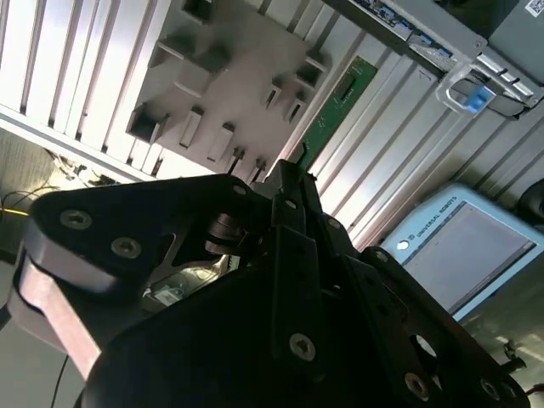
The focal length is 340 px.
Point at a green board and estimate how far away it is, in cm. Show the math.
Position in the image: (359, 74)
Edge pixels: (299, 163), (367, 63)
Span in the image = √((367 - 299)² + (163 - 63)²) = 121 px
Real span ≈ 5.7 cm
Distance = focal length × real span / span in the image = 340 × 5.7 / 121 = 16.0 cm
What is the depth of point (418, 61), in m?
0.42
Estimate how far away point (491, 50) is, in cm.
26.4
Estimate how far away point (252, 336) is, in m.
0.07
